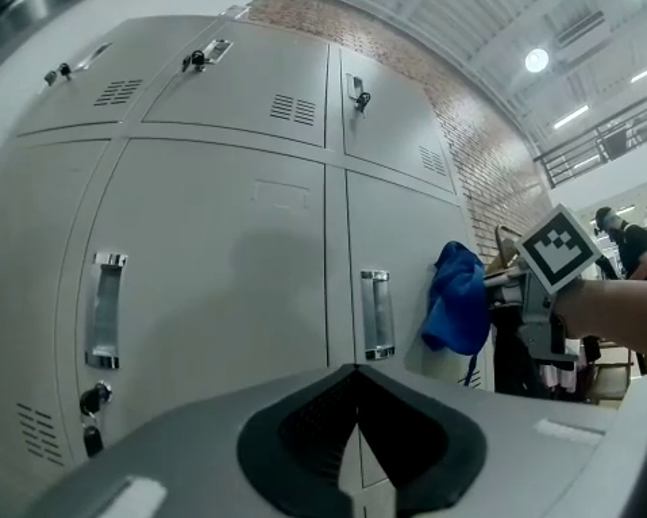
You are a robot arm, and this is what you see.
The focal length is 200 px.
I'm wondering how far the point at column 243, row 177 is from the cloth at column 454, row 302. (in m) 0.289
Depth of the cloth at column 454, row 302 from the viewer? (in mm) 208
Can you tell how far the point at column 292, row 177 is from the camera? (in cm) 24.9
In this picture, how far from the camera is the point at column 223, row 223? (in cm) 20.7
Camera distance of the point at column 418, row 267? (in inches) 10.7
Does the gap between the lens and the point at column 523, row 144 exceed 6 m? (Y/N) N
